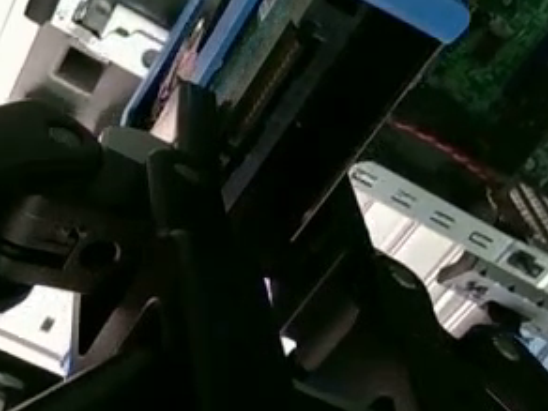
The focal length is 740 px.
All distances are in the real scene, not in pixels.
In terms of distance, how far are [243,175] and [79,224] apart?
0.038m

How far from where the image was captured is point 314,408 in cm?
8.6

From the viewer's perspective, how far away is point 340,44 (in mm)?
125

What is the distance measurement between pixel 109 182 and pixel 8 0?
40.8cm

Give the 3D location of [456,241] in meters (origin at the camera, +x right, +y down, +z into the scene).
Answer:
(0.085, 0.017, 0.362)

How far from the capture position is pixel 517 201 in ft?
1.547

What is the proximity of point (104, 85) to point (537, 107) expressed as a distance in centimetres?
27.0

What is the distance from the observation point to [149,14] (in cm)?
30.8

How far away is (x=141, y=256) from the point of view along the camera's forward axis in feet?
0.363

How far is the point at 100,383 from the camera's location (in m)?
0.077

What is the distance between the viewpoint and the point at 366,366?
0.108m

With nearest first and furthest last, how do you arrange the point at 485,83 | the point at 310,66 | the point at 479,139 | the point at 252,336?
the point at 252,336 → the point at 310,66 → the point at 479,139 → the point at 485,83

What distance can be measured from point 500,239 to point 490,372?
0.850 ft

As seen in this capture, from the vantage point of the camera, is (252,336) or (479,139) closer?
(252,336)

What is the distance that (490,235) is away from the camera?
36.1 centimetres

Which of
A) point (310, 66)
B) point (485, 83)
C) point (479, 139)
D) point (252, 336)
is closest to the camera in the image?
point (252, 336)

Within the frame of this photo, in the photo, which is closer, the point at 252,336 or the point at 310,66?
the point at 252,336

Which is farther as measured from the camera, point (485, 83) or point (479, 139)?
point (485, 83)

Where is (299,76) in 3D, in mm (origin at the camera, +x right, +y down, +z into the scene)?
(4, -22, 129)

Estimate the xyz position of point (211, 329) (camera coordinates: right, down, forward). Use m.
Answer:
(-0.007, 0.014, 0.083)

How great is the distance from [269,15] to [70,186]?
0.204 ft

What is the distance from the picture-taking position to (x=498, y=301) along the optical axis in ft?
1.430

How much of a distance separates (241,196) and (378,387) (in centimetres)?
4.6
